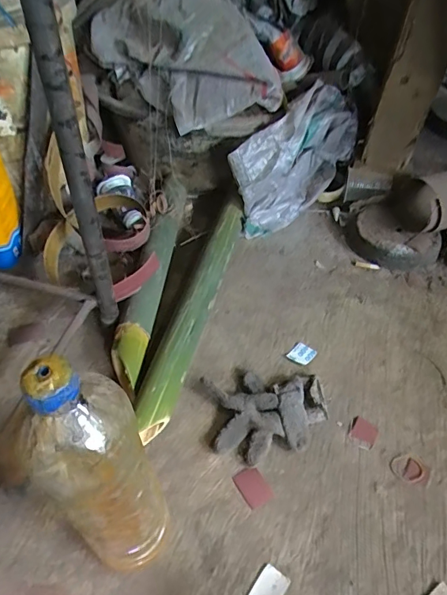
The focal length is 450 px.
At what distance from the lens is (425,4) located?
0.726 metres

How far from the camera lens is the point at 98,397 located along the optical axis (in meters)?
0.298

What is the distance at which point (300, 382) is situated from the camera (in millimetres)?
617

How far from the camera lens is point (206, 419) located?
60.0 centimetres

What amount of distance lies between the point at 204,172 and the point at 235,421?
0.532 m

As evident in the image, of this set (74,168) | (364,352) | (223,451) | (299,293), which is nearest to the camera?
(74,168)

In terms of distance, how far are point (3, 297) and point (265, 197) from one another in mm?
495

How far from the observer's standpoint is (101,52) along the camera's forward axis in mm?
908

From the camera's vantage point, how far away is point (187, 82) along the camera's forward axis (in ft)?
2.546

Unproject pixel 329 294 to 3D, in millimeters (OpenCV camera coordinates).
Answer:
(182, -6, 765)

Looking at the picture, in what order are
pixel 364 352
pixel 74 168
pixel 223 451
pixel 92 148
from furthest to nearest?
pixel 92 148 > pixel 364 352 > pixel 223 451 > pixel 74 168

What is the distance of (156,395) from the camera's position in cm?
56.1

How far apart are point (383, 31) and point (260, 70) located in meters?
0.293

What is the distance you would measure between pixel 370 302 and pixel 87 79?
0.739 m

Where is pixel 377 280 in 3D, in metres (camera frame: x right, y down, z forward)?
(0.273, -0.029, 0.790)

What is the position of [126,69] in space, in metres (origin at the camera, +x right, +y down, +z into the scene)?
(-0.184, -0.432, 0.846)

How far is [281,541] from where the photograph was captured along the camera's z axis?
1.660ft

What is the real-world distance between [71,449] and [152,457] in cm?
30.2

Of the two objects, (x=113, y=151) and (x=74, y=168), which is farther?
(x=113, y=151)

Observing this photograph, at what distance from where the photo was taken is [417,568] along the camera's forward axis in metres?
0.491

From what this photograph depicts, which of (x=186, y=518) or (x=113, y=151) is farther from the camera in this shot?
(x=113, y=151)

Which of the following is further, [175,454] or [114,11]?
[114,11]

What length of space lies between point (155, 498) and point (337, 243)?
2.028 feet
